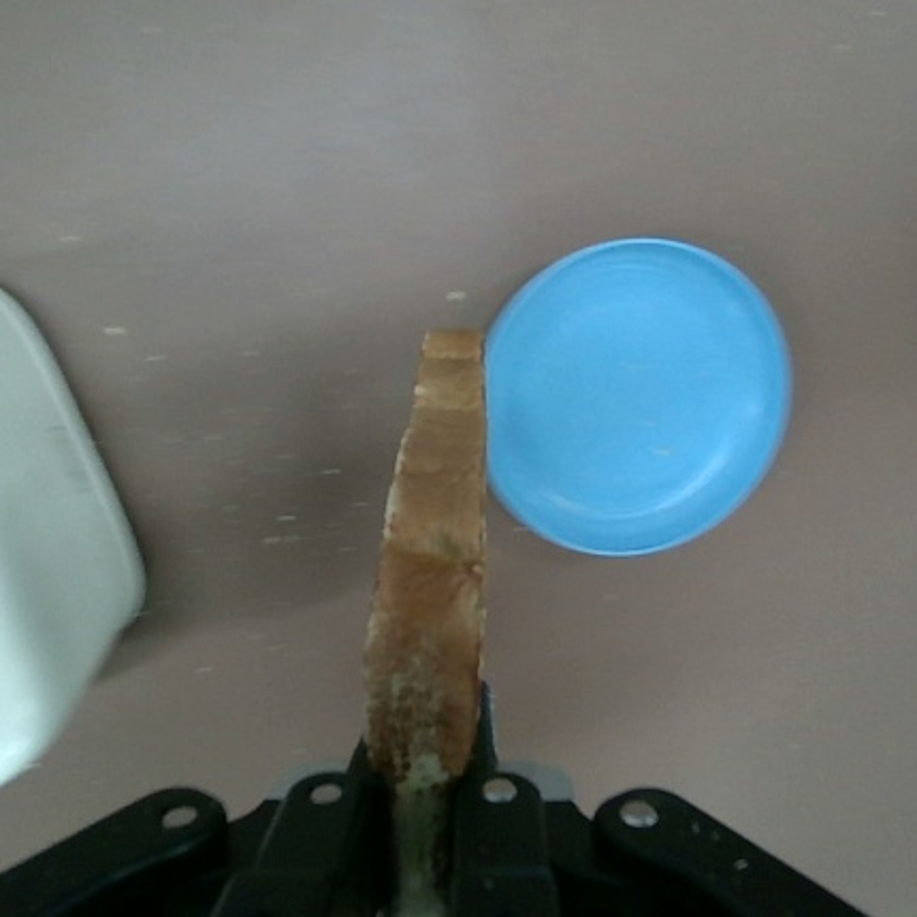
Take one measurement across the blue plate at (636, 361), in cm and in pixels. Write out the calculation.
Real size ≈ 19.8 cm
Opposite edges: (638, 239), (638, 553)
Size in pixels = 553 - 239 = 314 px
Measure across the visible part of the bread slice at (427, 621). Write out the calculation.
Real size ≈ 1.7 cm
Opposite edges: (371, 619), (482, 624)
Size in pixels = √((482 - 371)² + (624 - 619)²) = 111 px
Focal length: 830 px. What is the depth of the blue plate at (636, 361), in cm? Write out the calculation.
Depth = focal length · real size / size in pixels = 830 · 19.8 / 314 = 52.3 cm
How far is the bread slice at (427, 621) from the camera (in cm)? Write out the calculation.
Depth = focal length · real size / size in pixels = 830 · 1.7 / 111 = 12.7 cm
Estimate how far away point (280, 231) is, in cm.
47.0
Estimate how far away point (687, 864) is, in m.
0.098
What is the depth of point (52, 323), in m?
0.462
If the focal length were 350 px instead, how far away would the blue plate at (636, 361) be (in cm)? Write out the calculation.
Depth = focal length · real size / size in pixels = 350 · 19.8 / 314 = 22.1 cm
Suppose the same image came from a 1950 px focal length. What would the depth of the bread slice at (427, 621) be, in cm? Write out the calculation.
Depth = focal length · real size / size in pixels = 1950 · 1.7 / 111 = 29.9 cm
